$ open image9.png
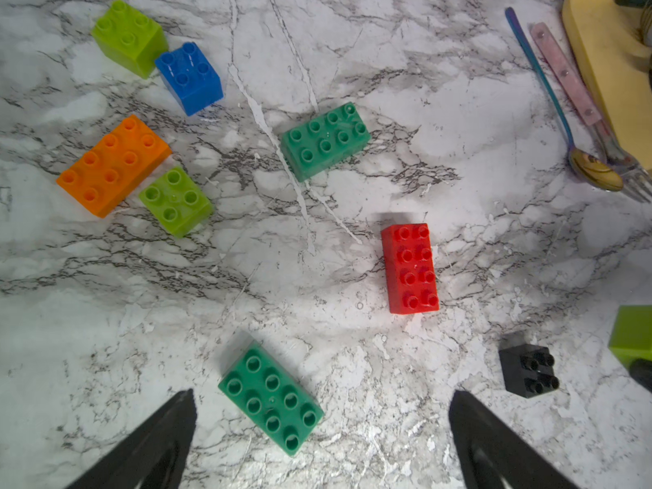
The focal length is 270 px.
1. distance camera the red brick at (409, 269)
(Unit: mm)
Estimated at 203 mm.
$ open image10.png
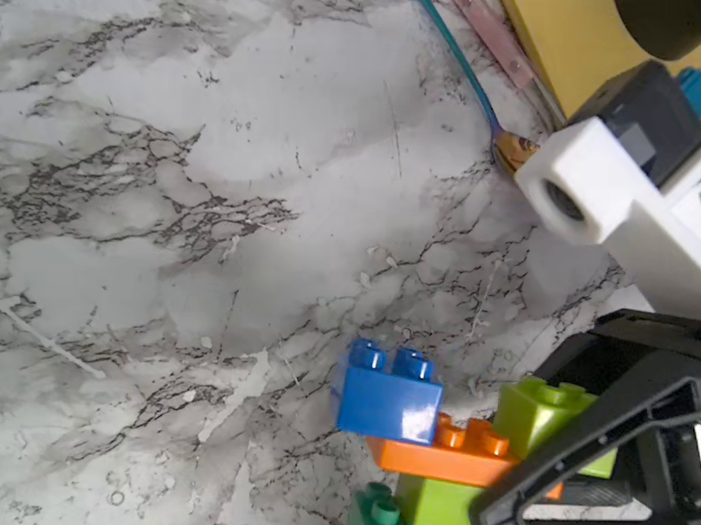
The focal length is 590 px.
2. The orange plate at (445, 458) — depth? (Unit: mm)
I'd estimate 175 mm.
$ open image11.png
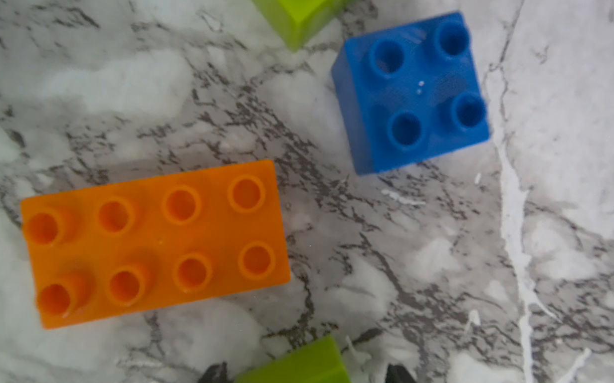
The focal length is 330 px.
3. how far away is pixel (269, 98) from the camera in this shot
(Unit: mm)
The camera is 90 mm from pixel (269, 98).
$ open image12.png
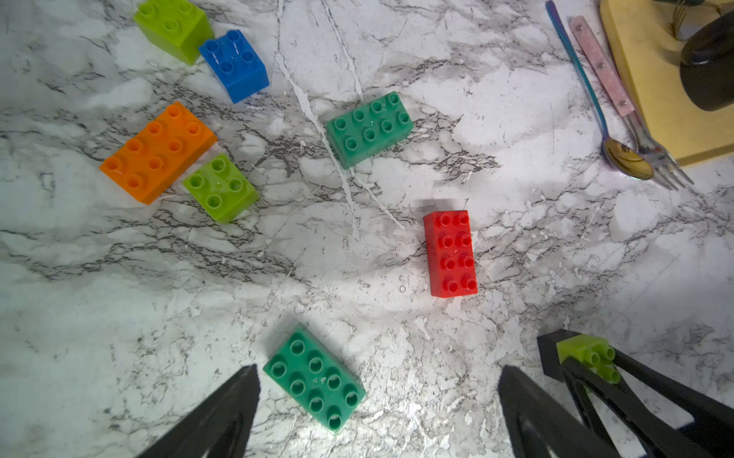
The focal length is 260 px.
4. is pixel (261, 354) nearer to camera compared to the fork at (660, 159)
Yes.
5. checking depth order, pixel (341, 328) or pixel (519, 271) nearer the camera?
I'd say pixel (341, 328).
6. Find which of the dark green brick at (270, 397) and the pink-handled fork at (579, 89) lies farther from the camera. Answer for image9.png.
I'd go with the pink-handled fork.
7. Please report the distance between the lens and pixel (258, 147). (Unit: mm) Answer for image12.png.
192 mm from the camera.
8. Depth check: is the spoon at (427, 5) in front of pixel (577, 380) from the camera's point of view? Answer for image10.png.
No.
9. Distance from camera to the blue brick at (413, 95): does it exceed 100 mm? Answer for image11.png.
No.
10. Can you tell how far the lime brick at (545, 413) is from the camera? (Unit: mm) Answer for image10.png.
About 178 mm.
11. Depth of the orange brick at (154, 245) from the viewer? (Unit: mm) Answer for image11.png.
I'd say 77 mm.
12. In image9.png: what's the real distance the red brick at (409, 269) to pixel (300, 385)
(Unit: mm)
~111 mm
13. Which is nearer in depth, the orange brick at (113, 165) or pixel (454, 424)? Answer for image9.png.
I'd say pixel (454, 424).
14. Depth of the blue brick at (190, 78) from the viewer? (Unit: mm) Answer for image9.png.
The blue brick at (190, 78) sits about 184 mm away.
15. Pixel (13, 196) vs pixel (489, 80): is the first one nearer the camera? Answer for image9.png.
Yes.
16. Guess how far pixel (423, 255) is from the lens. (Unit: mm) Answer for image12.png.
About 213 mm from the camera.
